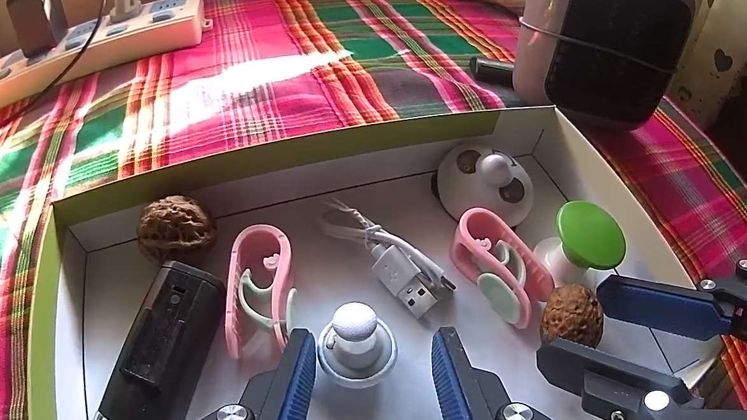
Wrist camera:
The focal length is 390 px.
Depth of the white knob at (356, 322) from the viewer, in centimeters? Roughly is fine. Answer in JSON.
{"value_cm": 11}

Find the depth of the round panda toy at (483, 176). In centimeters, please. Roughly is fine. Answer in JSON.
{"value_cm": 16}

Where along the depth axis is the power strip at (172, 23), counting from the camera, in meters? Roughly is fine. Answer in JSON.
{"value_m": 0.24}

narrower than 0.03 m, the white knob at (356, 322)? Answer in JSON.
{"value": true}

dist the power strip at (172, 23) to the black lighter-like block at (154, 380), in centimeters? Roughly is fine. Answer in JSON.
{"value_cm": 27}

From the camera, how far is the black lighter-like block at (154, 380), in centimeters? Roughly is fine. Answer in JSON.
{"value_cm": 10}

